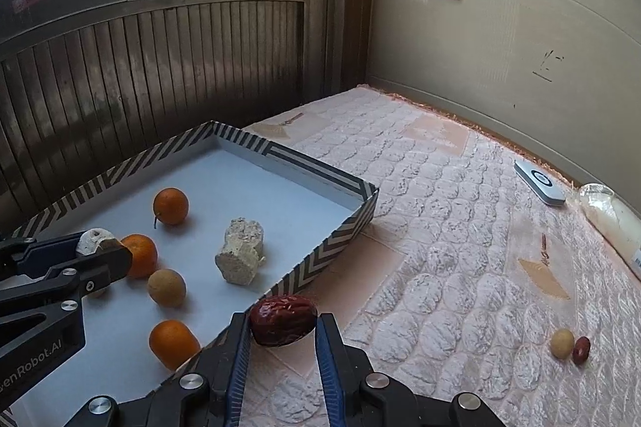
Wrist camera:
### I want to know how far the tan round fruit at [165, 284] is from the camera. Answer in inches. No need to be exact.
About 8 inches from the camera.

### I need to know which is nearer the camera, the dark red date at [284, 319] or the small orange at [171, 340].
The dark red date, by the look of it.

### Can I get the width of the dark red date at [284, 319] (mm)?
My estimate is 26 millimetres.

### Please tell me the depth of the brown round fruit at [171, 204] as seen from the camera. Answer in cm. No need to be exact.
The brown round fruit at [171, 204] sits about 24 centimetres away.

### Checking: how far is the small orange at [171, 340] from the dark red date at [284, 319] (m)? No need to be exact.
Around 0.08 metres, point to point.

